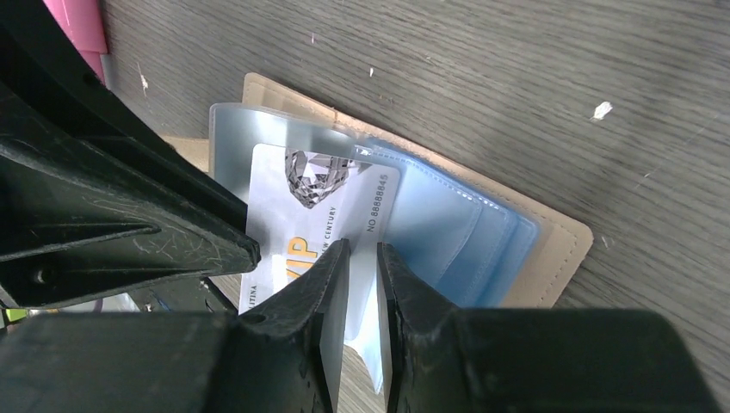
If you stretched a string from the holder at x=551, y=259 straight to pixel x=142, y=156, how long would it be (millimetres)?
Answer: 141
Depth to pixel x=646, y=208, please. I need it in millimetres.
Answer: 101
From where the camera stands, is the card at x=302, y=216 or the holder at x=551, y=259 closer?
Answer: holder
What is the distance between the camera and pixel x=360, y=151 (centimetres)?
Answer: 14.3
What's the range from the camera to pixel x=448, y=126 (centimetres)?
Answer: 13.0
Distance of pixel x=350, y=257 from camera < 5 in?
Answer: No.
